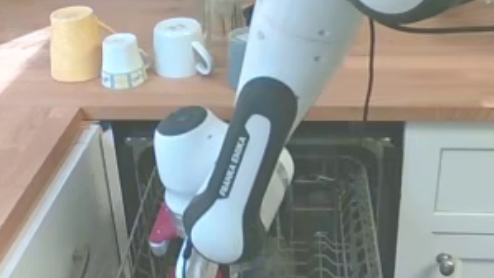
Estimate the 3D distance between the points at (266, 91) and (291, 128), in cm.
4.7
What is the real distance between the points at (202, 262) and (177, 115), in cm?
20.0
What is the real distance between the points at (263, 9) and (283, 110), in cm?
10.5
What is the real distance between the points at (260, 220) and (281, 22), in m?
0.227
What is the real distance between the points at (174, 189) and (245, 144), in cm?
19.2
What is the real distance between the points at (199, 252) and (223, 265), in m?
0.166
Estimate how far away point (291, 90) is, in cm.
66.2
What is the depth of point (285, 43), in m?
0.666
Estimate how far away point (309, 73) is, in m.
0.669
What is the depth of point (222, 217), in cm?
73.8
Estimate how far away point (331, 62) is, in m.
0.677
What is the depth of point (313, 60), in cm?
66.6
